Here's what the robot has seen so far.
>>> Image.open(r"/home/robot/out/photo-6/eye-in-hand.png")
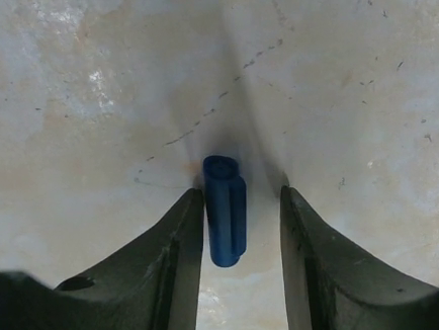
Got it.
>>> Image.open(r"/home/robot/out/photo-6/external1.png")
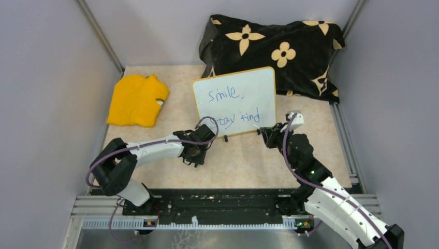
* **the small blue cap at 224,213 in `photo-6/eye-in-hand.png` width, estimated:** 1.3cm
